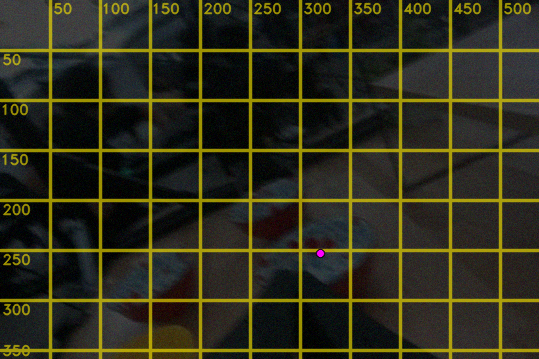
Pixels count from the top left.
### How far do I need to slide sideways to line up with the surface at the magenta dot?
59mm to the right or so.

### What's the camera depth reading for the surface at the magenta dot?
419mm, roughly.

